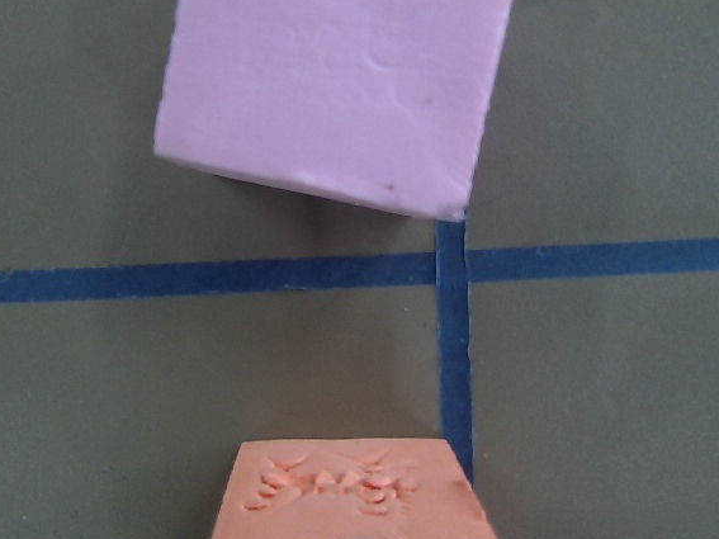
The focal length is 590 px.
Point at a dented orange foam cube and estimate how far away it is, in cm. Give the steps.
Location: (351, 495)
Edges: (225, 495), (474, 495)
Size in the image = 474 - 225 = 249 px
Physical size: about 5.8 cm
Distance = focal length * physical size / size in the image = 590 * 5.8 / 249 = 13.7 cm
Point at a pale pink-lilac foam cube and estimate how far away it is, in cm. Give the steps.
Location: (331, 70)
Edges: (177, 25), (492, 85)
Size in the image = sqrt((492 - 177)^2 + (85 - 25)^2) = 321 px
Physical size: about 6.1 cm
Distance = focal length * physical size / size in the image = 590 * 6.1 / 321 = 11.2 cm
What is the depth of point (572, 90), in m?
0.17
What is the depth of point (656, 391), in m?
0.18
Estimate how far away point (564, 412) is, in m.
0.18
